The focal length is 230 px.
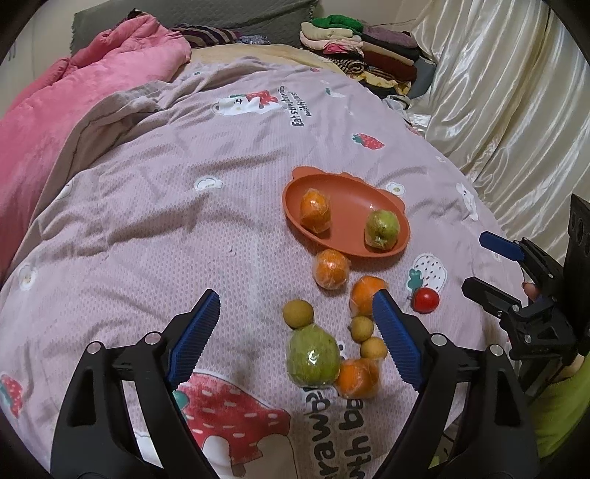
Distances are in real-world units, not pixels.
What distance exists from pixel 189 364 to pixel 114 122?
37.9 centimetres

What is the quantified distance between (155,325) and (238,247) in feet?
0.360

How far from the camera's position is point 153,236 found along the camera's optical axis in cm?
20.5

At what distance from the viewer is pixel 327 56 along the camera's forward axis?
1.212 m

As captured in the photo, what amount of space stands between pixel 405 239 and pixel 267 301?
6.55 inches

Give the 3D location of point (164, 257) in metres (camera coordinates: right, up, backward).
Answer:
(-0.124, -0.021, -0.191)

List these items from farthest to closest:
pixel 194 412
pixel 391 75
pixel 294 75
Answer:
1. pixel 391 75
2. pixel 294 75
3. pixel 194 412

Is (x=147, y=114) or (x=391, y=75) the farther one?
(x=391, y=75)

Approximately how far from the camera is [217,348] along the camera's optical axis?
0.507ft

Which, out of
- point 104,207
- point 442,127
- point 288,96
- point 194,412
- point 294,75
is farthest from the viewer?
point 442,127

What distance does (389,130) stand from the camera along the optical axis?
48.0 cm

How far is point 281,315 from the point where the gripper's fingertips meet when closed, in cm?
6.6

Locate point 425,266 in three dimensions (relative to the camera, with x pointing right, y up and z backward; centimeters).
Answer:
(16.5, -3.8, -25.1)

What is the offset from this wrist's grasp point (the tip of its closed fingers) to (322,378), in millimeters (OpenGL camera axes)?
(21, -71, -14)

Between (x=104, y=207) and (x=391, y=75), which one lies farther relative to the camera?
(x=391, y=75)

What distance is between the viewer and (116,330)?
131 mm

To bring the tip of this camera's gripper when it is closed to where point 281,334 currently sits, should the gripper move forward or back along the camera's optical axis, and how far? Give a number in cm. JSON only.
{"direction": "forward", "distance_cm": 4.7}

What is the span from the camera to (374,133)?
442 mm

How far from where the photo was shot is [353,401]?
5.76 inches

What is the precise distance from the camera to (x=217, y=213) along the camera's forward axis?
22.7 centimetres

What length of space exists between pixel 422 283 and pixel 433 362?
0.687ft

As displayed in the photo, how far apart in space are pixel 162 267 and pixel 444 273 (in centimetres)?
33.0

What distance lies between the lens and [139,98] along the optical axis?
28.3 cm

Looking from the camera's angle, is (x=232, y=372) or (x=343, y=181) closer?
(x=232, y=372)

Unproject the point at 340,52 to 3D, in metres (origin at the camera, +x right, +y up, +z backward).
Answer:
(0.315, 1.249, -1.150)

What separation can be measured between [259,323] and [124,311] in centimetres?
11.7

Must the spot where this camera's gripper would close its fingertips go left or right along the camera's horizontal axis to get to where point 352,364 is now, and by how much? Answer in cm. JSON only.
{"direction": "right", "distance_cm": 4.7}
